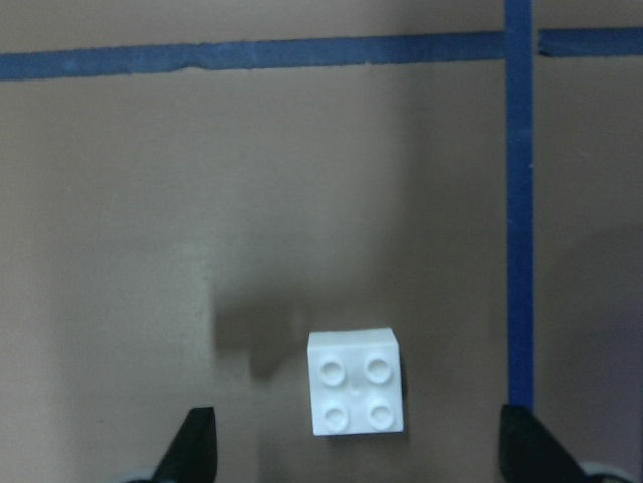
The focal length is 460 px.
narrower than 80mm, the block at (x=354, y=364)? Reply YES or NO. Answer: YES.
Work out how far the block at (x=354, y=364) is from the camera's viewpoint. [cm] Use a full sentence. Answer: The distance from the camera to the block at (x=354, y=364) is 15.7cm.
